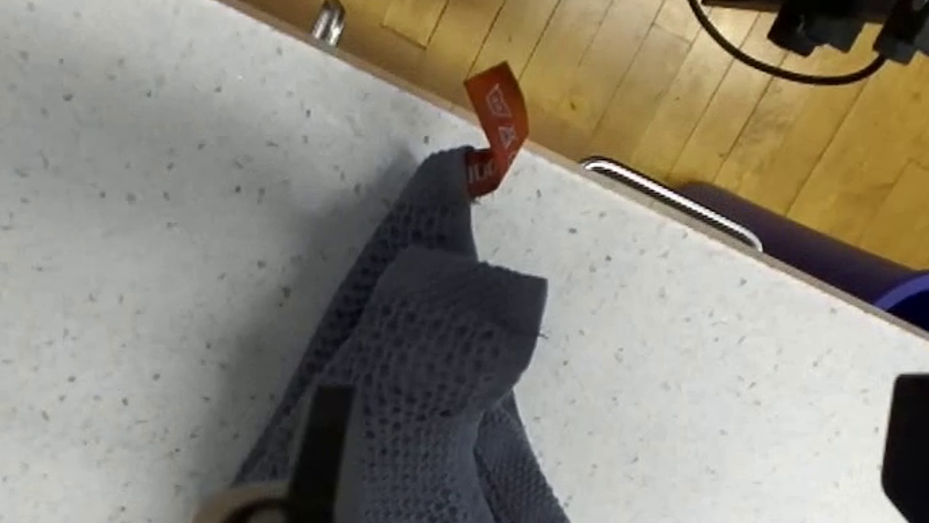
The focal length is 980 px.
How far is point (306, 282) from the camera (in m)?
0.319
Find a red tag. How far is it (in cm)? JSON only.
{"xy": [496, 119], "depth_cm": 26.2}
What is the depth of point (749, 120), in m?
1.236
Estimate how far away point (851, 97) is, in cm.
124.5
